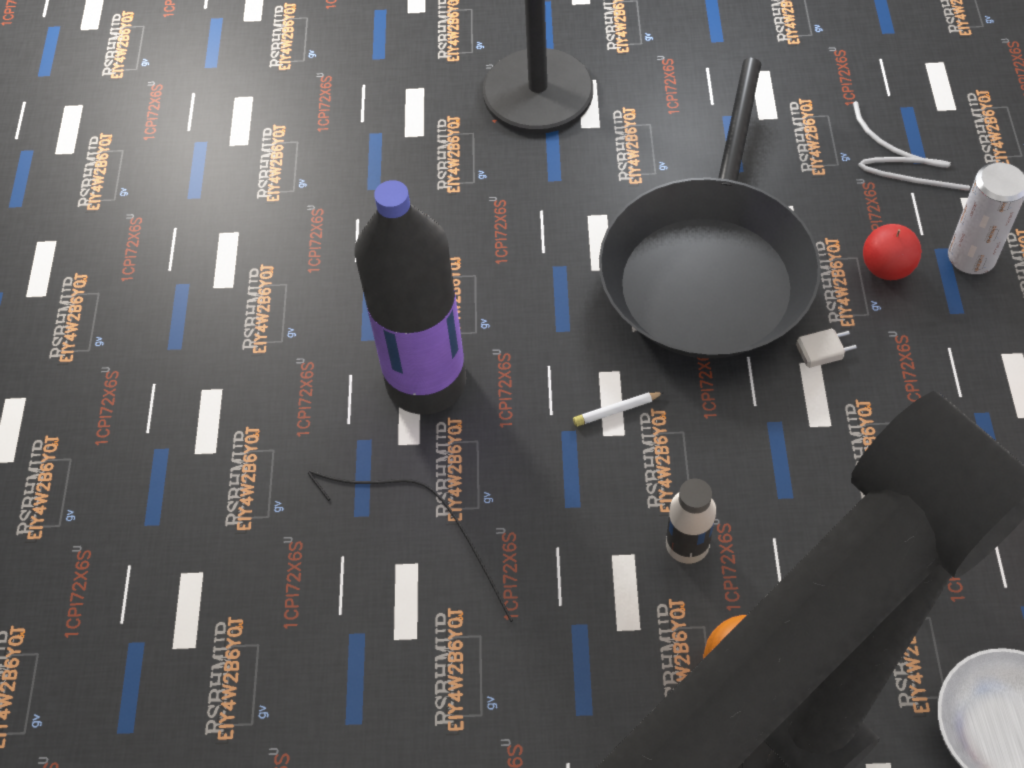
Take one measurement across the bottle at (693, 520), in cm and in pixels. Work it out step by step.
True span ≈ 4.1 cm
Endpoints: (669, 517), (713, 524)
Span in pixels = sqrt((713 - 669)^2 + (524 - 517)^2) = 45 px
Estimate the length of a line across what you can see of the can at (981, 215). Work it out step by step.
True span ≈ 5.1 cm
Endpoints: (964, 209), (1011, 227)
Span in pixels = sqrt((1011 - 964)^2 + (227 - 209)^2) = 50 px
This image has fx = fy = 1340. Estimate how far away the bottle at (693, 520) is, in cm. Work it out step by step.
Distance = focal length * true span / span in pixels = 1340 * 4.1 / 45 = 122.1 cm
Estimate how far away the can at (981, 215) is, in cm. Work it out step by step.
Distance = focal length * true span / span in pixels = 1340 * 5.1 / 50 = 136.7 cm
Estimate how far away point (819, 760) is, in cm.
103.7
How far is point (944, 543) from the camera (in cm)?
69.8
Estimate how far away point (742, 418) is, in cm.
140.2
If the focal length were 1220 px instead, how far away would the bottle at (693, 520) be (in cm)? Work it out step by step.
Distance = focal length * true span / span in pixels = 1220 * 4.1 / 45 = 111.2 cm
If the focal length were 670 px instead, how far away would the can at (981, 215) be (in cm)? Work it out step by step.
Distance = focal length * true span / span in pixels = 670 * 5.1 / 50 = 68.3 cm
